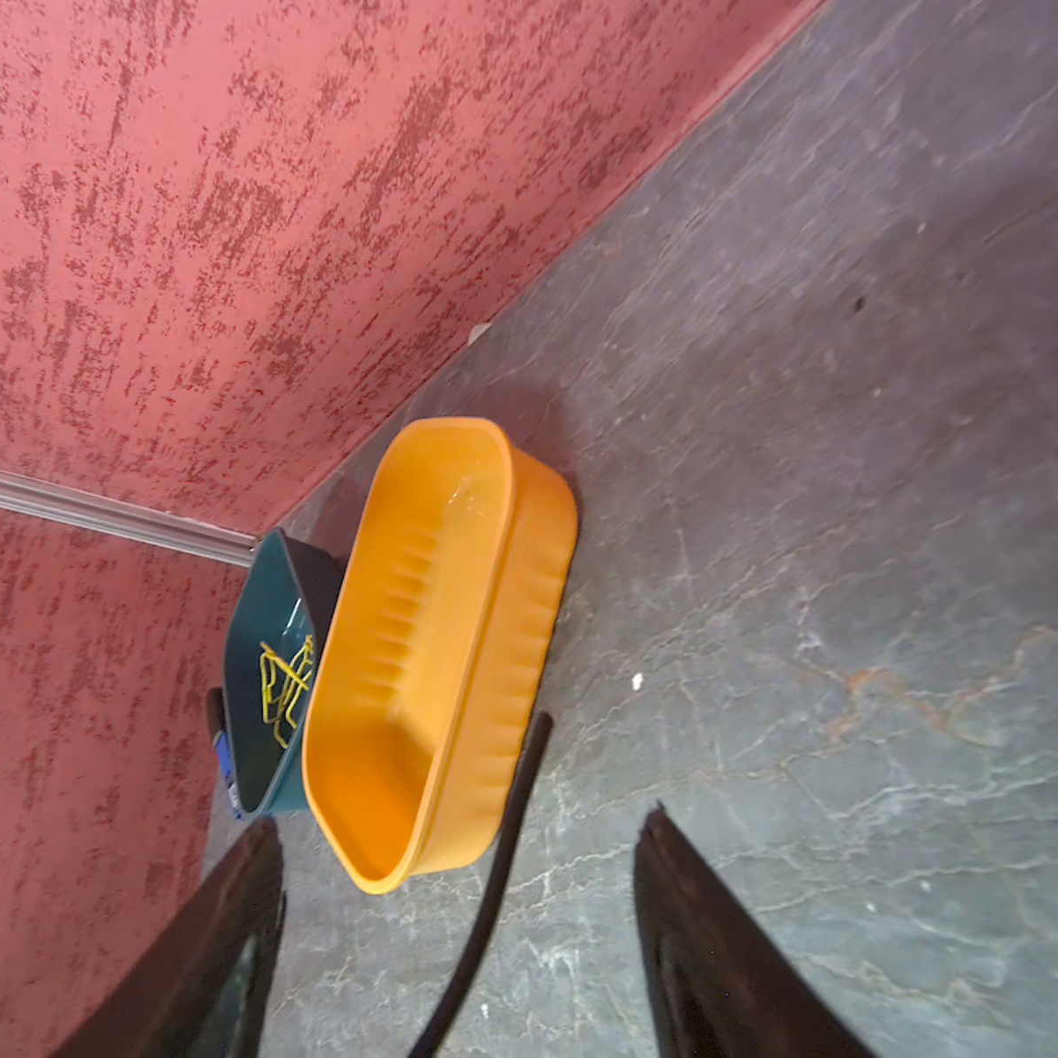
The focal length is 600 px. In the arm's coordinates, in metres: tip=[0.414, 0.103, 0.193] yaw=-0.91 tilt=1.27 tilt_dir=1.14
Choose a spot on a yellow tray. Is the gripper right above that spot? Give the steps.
Yellow tray: at (469, 523)
Spot straight below the gripper: (928, 868)
Error right in the picture ≈ -0.205 m
Error up in the picture ≈ 0.206 m
Picture right, in the arm's axes = (cos(yaw), sin(yaw)) = (cos(-0.91), sin(-0.91)) = (0.614, -0.790)
Picture up, in the arm's axes = (-sin(yaw), cos(yaw)) = (0.790, 0.614)
Move = error right × picture right + error up × picture up = -0.205 × (0.614, -0.790) + 0.206 × (0.790, 0.614) = (0.037, 0.288) m
New position = tip + move = (0.414, 0.103) + (0.037, 0.288) = (0.451, 0.391) m
Length of the move = √(0.037² + 0.288²) = 0.290 m
Lined up (within 0.02 m)? 0.290 ≥ 0.02, so no
